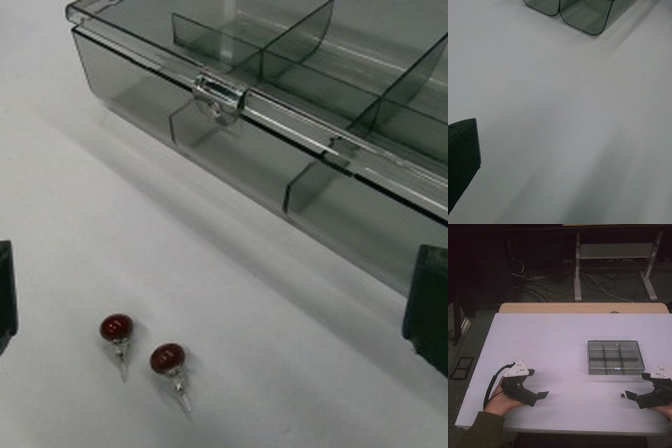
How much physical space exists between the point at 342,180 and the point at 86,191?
0.108 meters

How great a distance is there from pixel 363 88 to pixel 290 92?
0.036 m

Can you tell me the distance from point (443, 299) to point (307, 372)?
0.060m

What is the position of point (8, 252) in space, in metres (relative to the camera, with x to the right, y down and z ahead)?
(-0.043, 0.006, 0.077)

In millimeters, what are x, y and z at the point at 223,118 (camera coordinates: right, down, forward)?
(-1, -36, 141)

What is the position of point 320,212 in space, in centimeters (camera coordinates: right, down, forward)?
(3.2, -0.4, 14.3)

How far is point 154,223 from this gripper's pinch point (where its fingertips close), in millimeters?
57

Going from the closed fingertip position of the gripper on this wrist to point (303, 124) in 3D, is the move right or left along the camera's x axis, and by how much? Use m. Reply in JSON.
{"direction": "right", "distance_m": 0.029}

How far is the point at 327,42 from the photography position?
0.780 feet

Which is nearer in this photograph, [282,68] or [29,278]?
[29,278]

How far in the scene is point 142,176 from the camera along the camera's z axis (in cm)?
18.1

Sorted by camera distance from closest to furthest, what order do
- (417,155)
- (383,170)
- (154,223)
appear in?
(383,170) < (154,223) < (417,155)

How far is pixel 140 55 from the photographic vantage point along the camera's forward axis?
0.504 feet

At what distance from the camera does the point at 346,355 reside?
134 mm

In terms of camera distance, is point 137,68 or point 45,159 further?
point 45,159

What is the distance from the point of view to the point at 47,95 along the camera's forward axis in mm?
218

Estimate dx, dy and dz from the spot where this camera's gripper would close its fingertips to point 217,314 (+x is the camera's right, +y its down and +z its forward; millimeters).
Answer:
(4, 25, 29)

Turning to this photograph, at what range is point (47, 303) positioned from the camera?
0.143m

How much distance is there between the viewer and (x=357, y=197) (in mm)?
125

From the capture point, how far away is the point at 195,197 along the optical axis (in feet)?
0.568

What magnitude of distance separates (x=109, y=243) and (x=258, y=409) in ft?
0.268

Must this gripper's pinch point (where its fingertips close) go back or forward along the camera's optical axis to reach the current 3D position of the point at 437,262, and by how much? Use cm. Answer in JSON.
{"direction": "back", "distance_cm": 2.9}

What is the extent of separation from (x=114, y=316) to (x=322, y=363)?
0.068m

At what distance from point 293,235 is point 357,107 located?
8.3 centimetres

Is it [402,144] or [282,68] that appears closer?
[402,144]

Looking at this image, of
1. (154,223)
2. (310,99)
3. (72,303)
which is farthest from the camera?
(310,99)

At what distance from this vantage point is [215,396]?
0.411 feet
